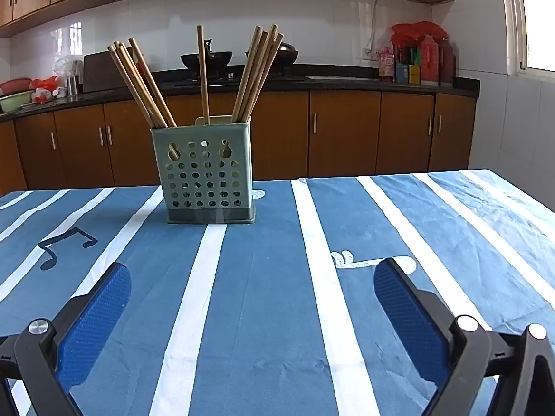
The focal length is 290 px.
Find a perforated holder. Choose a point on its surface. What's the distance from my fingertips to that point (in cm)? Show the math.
Where the fingertips would meet: pixel (256, 259), depth ≈ 12.9 cm
Perforated holder: pixel (205, 163), depth ≈ 38.6 cm
Forward = object depth − fingertip depth = 38.6 − 12.9 = 25.7 cm
Right of the fingertips ≈ -6.5 cm
Down from the fingertips ≈ -5.8 cm
Distance = √(forward² + right² + down²) = √(25.7² + (-6.5)² + (-5.8)²) = 27.1 cm
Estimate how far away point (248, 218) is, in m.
0.415
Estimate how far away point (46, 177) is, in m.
1.602
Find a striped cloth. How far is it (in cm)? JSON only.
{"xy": [252, 360], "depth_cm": 20.1}
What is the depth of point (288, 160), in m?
1.602
